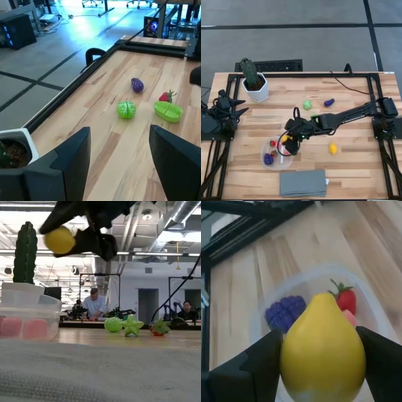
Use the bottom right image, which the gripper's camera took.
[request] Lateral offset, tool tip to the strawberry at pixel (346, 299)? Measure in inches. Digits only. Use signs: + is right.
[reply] +1.8
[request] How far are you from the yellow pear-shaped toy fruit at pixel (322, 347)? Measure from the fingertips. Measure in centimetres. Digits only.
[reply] 2.9
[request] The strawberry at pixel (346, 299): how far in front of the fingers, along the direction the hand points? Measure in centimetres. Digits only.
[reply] 12.2
